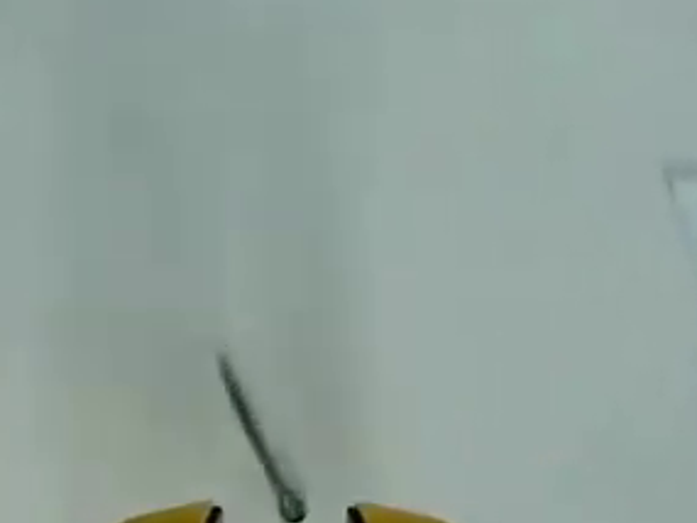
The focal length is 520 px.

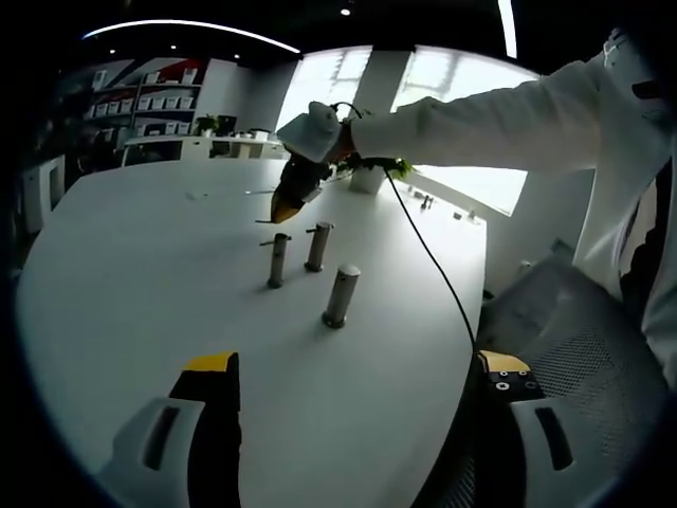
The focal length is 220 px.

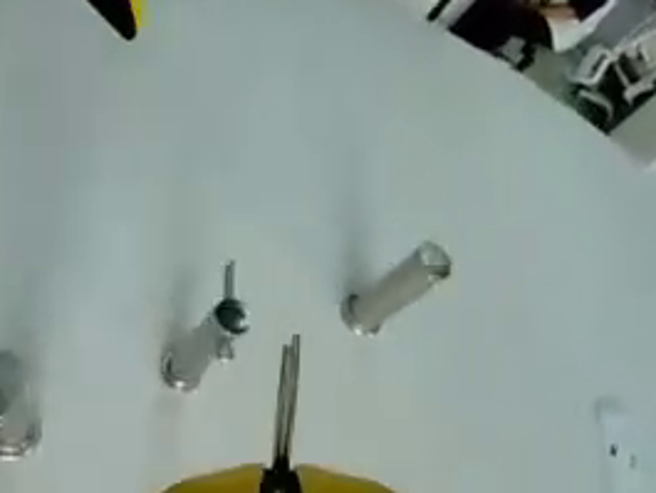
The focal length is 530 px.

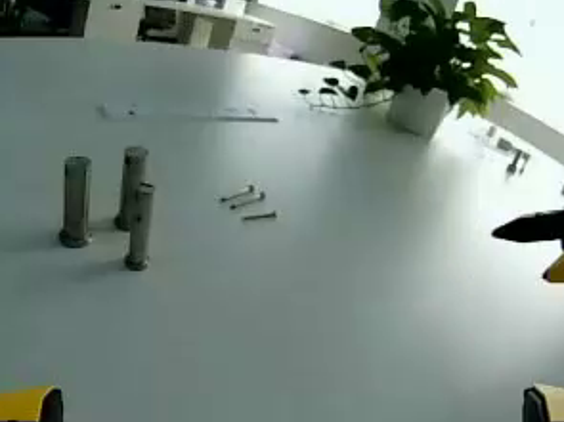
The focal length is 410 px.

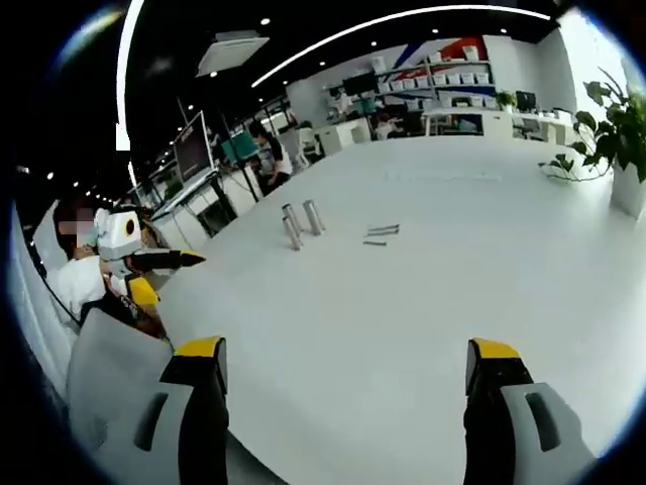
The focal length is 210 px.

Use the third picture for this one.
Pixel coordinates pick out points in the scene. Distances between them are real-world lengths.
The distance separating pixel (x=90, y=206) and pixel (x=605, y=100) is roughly 333.8 centimeters.
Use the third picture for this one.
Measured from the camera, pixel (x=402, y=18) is 53.2 centimeters away.
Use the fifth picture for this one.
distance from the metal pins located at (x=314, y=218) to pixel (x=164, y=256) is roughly 27.4 centimeters
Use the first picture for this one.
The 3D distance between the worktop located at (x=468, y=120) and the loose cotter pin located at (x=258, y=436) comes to 13.5 centimeters.
